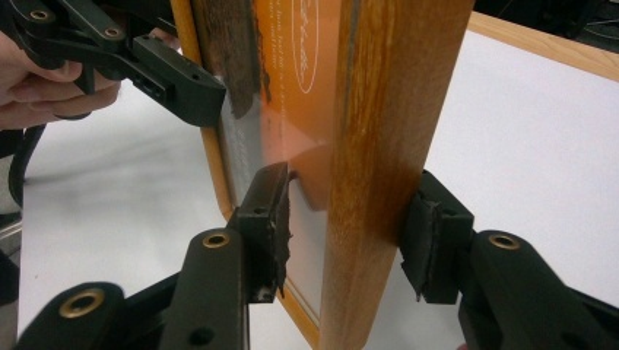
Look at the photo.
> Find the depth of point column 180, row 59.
12.7 cm
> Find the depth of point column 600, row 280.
17.4 cm
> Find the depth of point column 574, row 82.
29.2 cm
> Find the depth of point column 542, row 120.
26.4 cm
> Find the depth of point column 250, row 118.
11.8 cm
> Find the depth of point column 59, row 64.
12.9 cm
